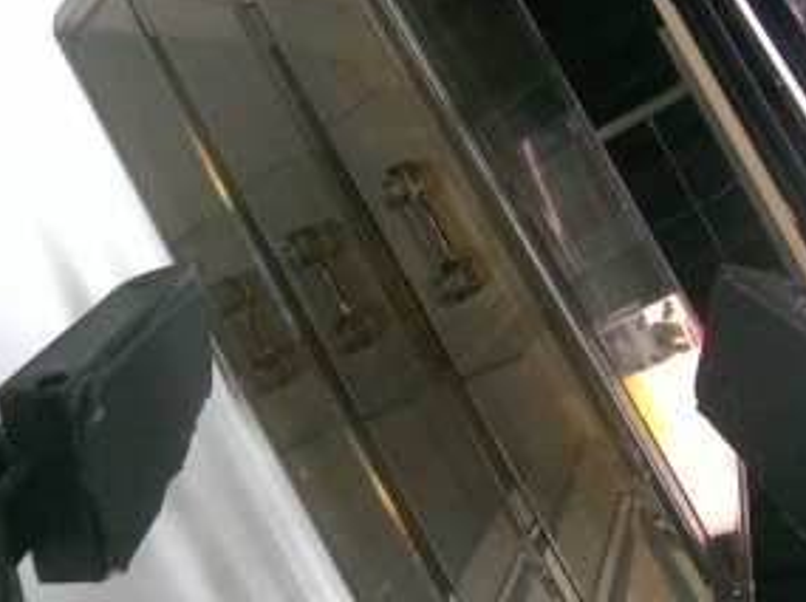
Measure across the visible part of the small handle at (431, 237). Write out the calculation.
Physical size ≈ 3.5 cm
Edges: (394, 168), (464, 297)
Size in pixels = √((464 − 394)² + (297 − 168)²) = 147 px
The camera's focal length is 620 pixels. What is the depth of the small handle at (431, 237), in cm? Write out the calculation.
Depth = focal length × physical size / size in pixels = 620 × 3.5 / 147 = 14.8 cm
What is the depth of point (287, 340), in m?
0.177
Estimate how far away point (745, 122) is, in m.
0.964
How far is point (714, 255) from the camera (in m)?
1.571
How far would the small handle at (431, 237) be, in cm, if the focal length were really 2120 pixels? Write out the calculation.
Depth = focal length × physical size / size in pixels = 2120 × 3.5 / 147 = 50.5 cm
